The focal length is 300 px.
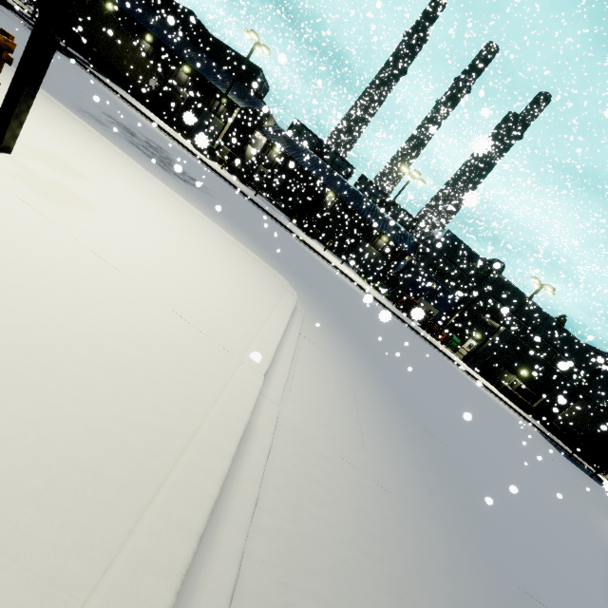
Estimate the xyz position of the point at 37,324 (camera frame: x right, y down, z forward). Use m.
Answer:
(-2.01, 0.15, 2.30)

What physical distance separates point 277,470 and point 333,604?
1.08 metres

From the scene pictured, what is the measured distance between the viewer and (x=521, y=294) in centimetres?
3553

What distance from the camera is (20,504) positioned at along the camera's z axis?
57.2 inches

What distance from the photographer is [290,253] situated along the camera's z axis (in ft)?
50.8

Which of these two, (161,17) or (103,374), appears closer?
(103,374)

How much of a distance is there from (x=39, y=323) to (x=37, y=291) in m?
0.41

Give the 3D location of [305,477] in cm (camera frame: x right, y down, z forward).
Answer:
(2, 185, 325)

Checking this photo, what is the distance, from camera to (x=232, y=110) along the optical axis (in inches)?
1352

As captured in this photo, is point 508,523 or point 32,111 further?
point 32,111

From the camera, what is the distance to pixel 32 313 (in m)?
2.35

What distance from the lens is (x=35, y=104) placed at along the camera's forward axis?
678 cm

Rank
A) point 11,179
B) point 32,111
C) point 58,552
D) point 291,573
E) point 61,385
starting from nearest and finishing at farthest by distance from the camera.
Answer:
point 58,552, point 61,385, point 291,573, point 11,179, point 32,111

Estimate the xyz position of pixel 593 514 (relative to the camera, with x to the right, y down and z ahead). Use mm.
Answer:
(11530, 8387, 12117)

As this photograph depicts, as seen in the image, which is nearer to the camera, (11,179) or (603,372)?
(11,179)

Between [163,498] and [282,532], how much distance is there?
1208 mm

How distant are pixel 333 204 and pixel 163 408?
4213 centimetres

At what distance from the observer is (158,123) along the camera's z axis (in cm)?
2239

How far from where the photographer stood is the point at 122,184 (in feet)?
20.2

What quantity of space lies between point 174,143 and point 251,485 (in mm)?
24246

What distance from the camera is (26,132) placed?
5.11 meters

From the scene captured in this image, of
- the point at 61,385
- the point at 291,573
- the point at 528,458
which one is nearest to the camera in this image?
the point at 61,385

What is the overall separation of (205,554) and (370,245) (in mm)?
43234
